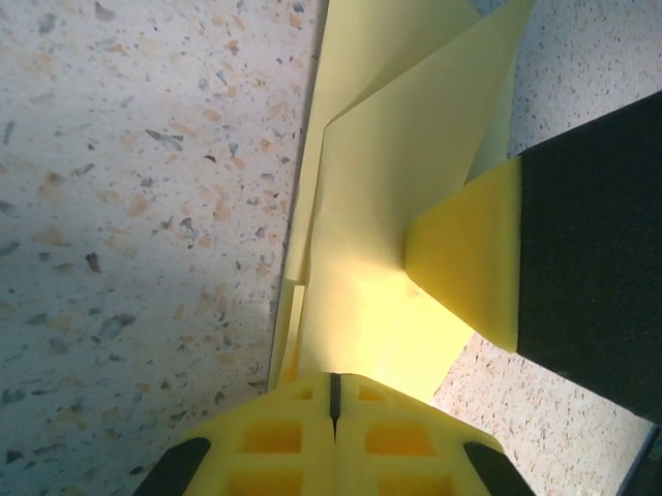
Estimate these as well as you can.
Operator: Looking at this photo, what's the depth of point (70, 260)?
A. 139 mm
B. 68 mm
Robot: B.
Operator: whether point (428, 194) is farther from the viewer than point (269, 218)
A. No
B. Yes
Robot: B.
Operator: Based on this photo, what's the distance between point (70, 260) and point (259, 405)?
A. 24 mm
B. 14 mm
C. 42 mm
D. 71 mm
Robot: C.
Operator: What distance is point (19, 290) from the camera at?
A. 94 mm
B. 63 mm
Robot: B.
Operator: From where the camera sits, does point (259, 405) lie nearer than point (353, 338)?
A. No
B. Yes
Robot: B.
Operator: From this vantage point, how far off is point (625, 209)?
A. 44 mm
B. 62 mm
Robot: B.
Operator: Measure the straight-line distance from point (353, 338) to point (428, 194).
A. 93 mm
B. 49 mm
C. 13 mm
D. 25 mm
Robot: B.
